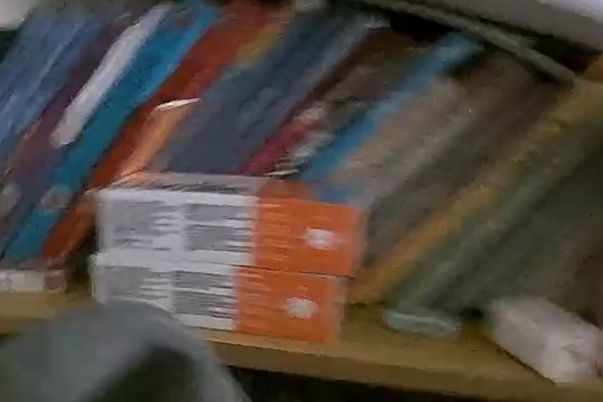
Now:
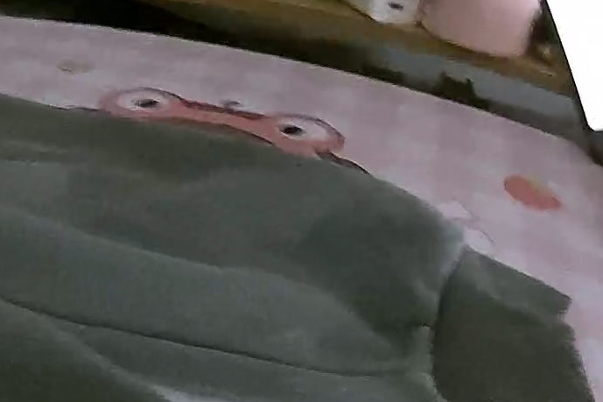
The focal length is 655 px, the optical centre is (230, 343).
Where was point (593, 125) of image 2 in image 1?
out of view
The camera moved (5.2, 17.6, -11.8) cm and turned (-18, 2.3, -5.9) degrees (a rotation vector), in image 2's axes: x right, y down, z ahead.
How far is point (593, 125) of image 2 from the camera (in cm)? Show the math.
Same point in image 1: out of view, so can't triangulate
Depth by eye ≈ 39.5 cm
